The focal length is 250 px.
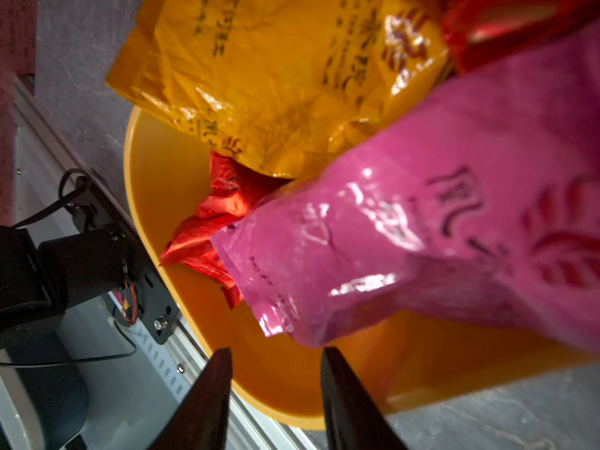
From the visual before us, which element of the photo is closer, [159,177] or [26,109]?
[159,177]

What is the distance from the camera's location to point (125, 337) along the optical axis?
0.292 metres

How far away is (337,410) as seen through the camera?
69 mm

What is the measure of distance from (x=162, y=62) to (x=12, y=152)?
0.519 metres

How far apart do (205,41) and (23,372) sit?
1.655 ft

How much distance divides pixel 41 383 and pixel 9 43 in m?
0.446

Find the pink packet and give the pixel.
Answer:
[424, 233]

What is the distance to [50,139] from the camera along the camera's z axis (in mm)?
303

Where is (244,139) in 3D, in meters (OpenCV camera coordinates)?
(-0.019, -0.027, 0.084)

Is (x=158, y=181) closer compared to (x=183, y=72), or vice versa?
(x=183, y=72)

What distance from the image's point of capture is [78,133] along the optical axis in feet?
0.878

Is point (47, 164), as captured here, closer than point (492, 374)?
No

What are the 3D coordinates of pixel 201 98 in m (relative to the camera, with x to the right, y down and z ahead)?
(-0.031, -0.037, 0.076)

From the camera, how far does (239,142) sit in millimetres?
85

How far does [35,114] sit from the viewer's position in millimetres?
309

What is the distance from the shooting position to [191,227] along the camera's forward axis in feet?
0.402

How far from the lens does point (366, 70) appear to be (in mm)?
72

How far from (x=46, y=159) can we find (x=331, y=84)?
17.48 inches
